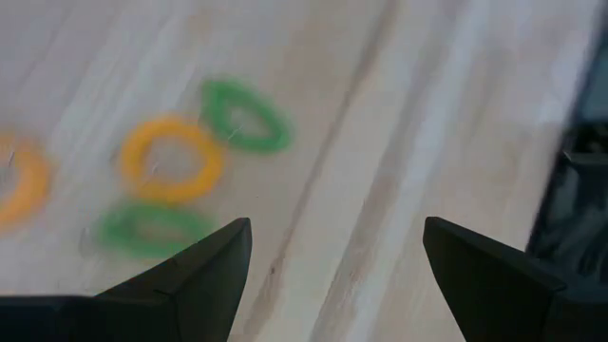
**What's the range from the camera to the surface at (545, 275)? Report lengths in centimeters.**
The distance from the camera to the surface at (545, 275) is 6.4 cm.

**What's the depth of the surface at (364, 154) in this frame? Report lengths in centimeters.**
From the viewpoint of this photo, the surface at (364, 154) is 22.1 cm away.

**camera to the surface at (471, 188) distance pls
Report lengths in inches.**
The depth of the surface at (471, 188) is 10.3 in.

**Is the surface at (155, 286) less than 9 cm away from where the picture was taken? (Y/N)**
Y.

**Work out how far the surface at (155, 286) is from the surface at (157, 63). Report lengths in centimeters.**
The distance of the surface at (155, 286) from the surface at (157, 63) is about 14.6 cm.

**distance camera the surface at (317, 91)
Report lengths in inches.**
The z-distance from the camera to the surface at (317, 91) is 8.2 in.

